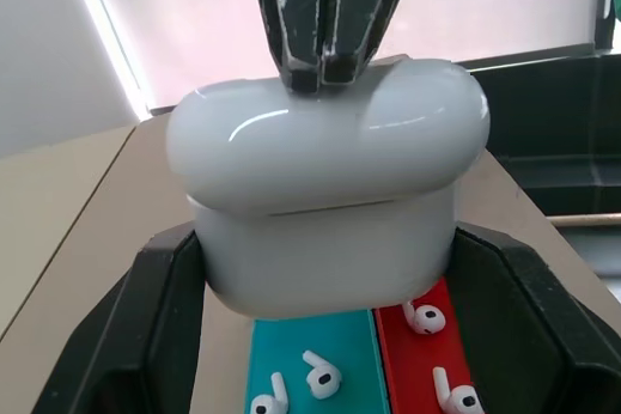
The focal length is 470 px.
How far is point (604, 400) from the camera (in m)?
0.06
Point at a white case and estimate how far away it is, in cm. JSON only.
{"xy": [327, 187], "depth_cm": 7.4}
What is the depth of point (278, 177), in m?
0.07
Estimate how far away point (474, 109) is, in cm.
6.9
